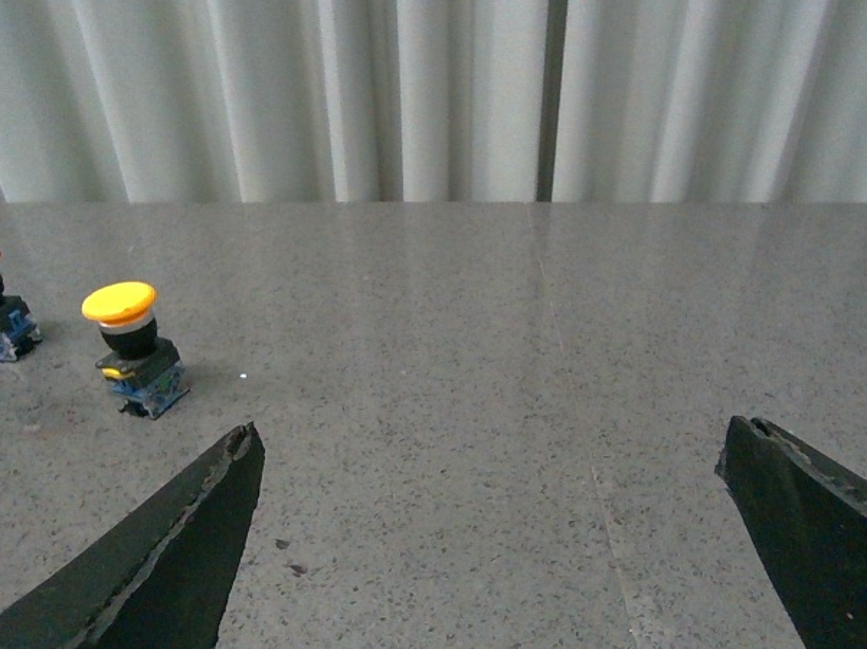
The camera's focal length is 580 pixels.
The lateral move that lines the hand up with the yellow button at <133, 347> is 17.8 centimetres to the left.
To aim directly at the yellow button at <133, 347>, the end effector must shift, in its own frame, down.
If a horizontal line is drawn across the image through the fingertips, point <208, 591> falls below it.
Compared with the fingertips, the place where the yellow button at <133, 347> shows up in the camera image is higher.
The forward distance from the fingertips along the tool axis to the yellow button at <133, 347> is 19.5 centimetres.
